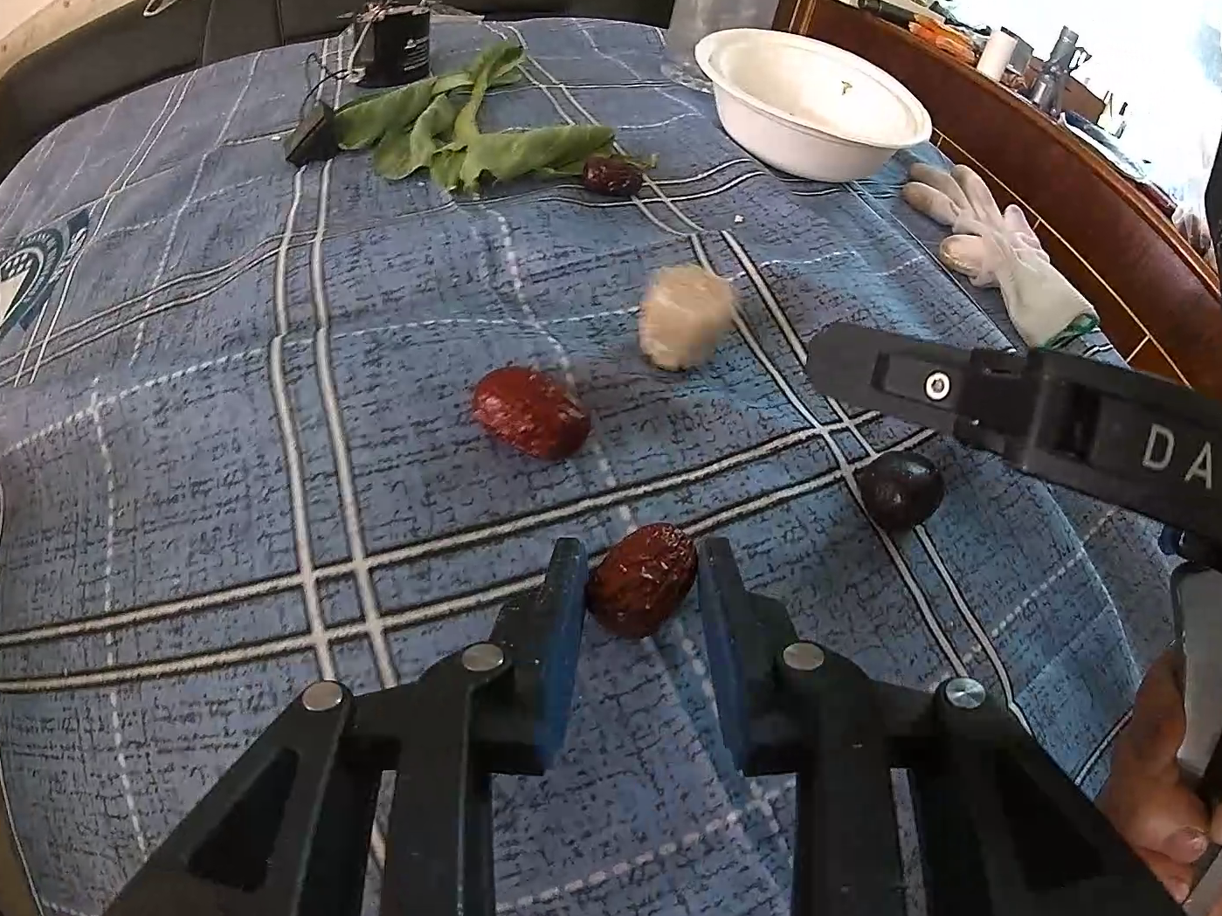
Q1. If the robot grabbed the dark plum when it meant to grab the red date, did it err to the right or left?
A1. Right.

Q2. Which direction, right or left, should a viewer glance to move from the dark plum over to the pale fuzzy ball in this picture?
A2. Left.

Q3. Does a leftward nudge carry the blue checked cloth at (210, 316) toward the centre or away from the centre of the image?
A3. Away from the centre.

